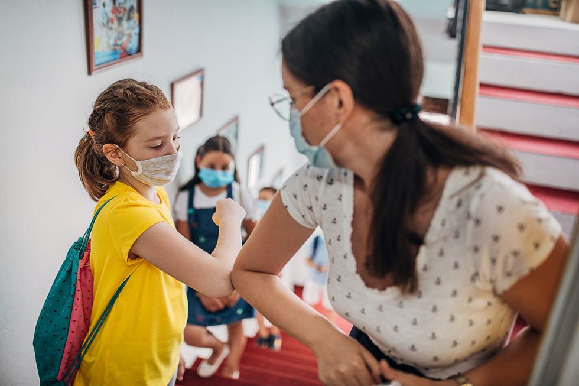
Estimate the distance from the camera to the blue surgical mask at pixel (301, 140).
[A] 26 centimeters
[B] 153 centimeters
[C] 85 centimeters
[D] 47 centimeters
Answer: B
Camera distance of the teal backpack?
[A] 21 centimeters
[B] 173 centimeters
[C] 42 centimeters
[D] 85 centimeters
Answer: B
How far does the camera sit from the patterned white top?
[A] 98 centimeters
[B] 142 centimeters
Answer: B
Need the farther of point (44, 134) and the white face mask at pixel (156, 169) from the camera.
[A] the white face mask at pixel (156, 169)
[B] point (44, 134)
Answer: B
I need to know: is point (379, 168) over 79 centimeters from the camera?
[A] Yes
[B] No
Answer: A
